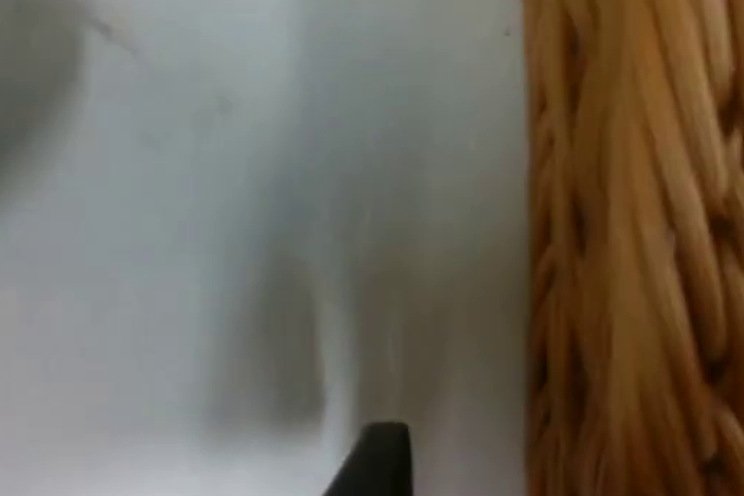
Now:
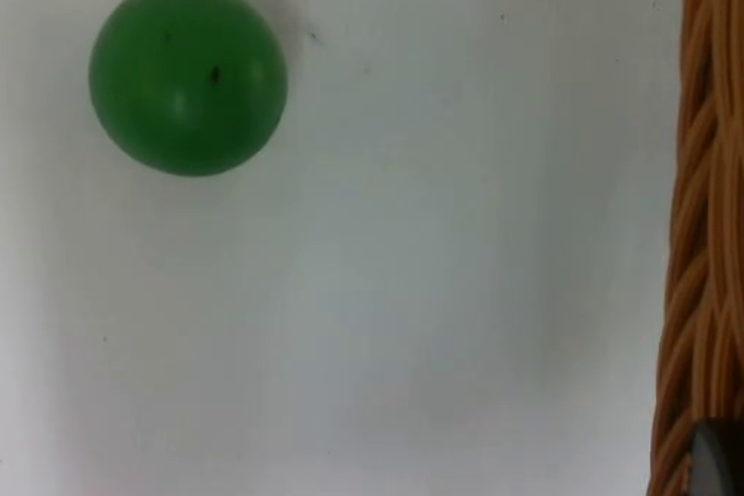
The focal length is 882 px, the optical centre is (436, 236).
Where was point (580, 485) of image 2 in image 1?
out of view
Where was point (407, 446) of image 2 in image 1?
out of view
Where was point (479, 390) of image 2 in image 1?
out of view
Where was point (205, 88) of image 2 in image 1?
out of view
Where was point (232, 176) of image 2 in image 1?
out of view
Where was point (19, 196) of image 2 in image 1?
out of view
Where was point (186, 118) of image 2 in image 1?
out of view
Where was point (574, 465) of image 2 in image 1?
out of view
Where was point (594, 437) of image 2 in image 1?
out of view
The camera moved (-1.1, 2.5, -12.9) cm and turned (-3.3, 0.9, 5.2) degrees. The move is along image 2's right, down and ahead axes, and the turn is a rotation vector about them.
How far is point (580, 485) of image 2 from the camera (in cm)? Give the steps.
Match in image 1: out of view, so can't triangulate
Estimated depth ≈ 31.9 cm
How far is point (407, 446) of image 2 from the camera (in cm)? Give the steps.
Match in image 1: out of view, so can't triangulate
Estimated depth ≈ 27.9 cm
